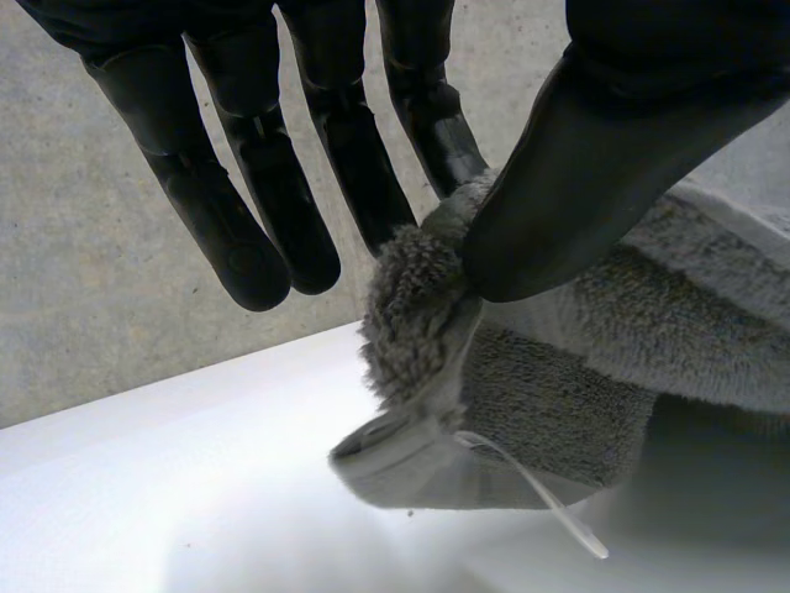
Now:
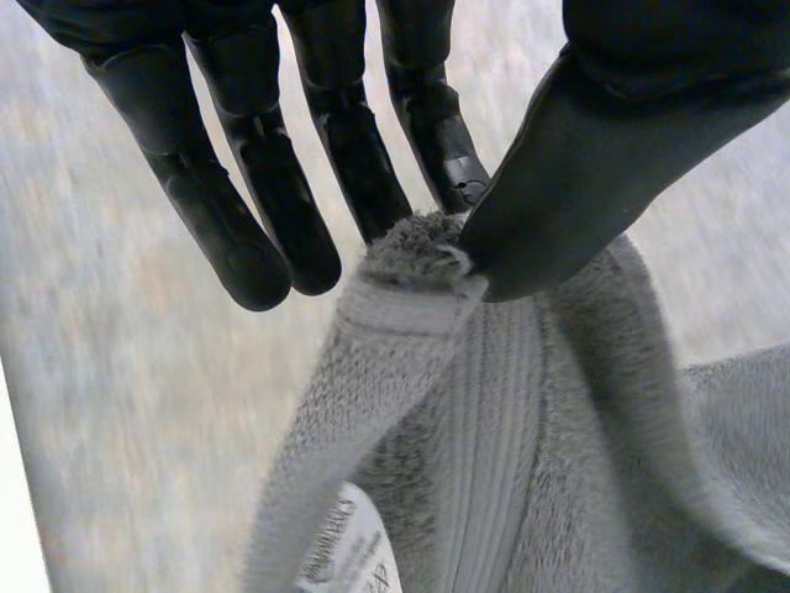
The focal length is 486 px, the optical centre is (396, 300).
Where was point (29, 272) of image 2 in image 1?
out of view
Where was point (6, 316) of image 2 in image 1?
out of view
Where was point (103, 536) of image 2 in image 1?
out of view
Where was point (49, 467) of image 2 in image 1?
out of view
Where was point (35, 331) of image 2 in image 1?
out of view
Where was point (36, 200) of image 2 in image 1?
out of view
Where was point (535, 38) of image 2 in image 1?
out of view
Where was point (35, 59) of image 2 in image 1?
out of view
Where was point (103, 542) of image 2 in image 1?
out of view
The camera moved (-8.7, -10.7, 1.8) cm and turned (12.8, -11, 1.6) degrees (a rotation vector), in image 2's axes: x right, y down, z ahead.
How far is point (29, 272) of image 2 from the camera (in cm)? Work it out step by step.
Same point in image 1: out of view, so can't triangulate
Depth by eye ≈ 56.3 cm
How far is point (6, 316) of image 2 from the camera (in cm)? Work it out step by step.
Same point in image 1: out of view, so can't triangulate
Depth by eye ≈ 55.5 cm
